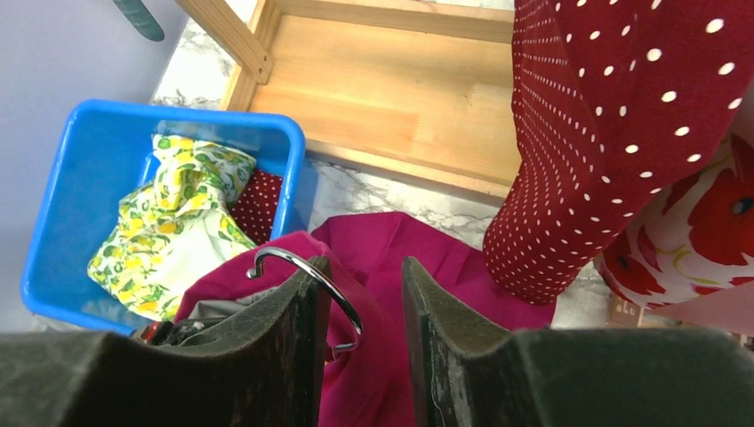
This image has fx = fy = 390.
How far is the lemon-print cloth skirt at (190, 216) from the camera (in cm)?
49.6
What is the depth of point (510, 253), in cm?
28.8
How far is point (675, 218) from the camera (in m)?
0.21
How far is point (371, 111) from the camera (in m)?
0.57
